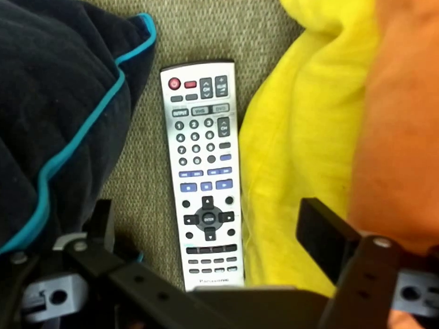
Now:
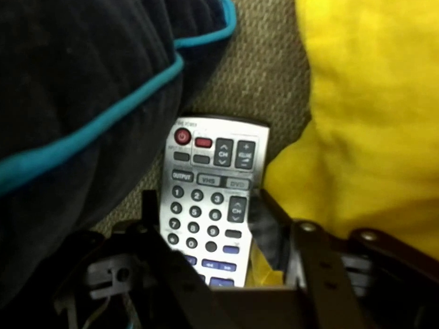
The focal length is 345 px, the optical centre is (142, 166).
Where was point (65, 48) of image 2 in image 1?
[56, 100]
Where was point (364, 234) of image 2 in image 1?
on the gripper
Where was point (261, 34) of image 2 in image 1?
[177, 33]
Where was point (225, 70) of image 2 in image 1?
[159, 63]
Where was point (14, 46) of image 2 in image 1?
[34, 110]
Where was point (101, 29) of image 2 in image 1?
[69, 81]
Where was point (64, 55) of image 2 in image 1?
[56, 104]
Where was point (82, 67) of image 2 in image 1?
[66, 106]
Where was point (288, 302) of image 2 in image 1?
on the gripper
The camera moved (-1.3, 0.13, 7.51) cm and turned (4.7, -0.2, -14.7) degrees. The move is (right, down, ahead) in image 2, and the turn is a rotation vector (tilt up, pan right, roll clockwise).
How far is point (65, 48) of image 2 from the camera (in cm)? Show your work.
In image 1: (56, 100)
Lens distortion: small
Without the rotation = (56, 100) rotated by (-4.7, 0.2, 14.7) degrees = (74, 110)
Shift in y = 110 - 48 = 62 px
Pixels from centre = 110 - 166 = -56 px
Depth = (focal length * move down - pixels from centre * move ahead) / shift = (345 * 0.13 - (-56) * 7.51) / 62 = (44.85 - (-420.56)) / 62 = 465.41 / 62 = 7.5 cm
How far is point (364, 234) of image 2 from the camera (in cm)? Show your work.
In image 1: it moves with the camera, so can't triangulate
Depth ≈ 11.8 cm
